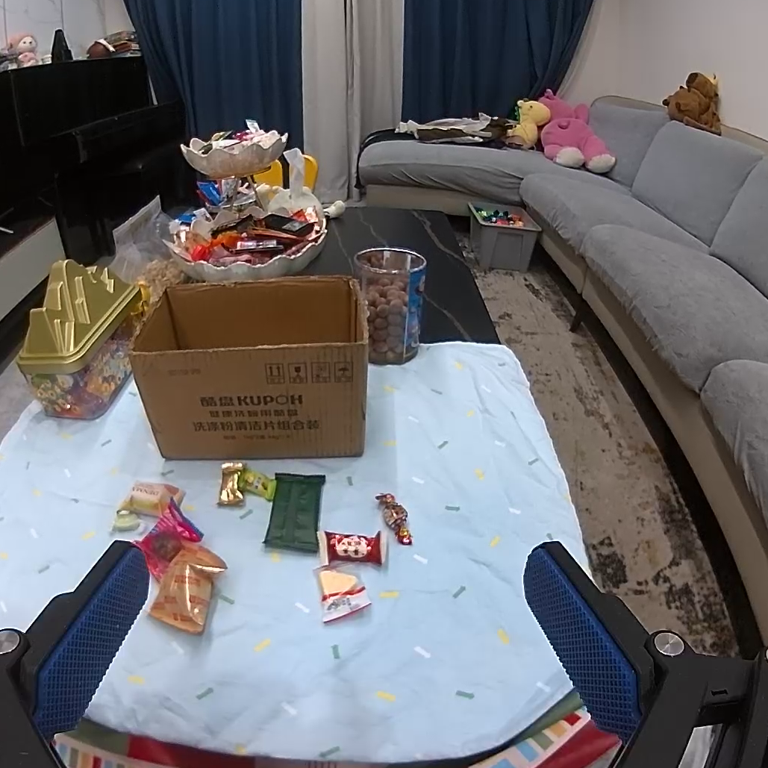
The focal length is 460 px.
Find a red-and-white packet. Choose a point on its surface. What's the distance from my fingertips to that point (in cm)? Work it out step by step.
Where the fingertips would meet: at (340, 534), depth ≈ 12.9 cm
Red-and-white packet: at (351, 548), depth ≈ 40.4 cm
Ahead = object depth - fingertip depth = 40.4 - 12.9 = 27.5 cm
Right of the fingertips ≈ 1.2 cm
Down from the fingertips ≈ 9.1 cm
Distance = √(ahead² + right² + down²) = √(27.5² + 1.2² + 9.1²) = 29.0 cm
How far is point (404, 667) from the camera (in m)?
0.330
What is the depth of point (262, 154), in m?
0.707
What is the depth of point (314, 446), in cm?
49.6
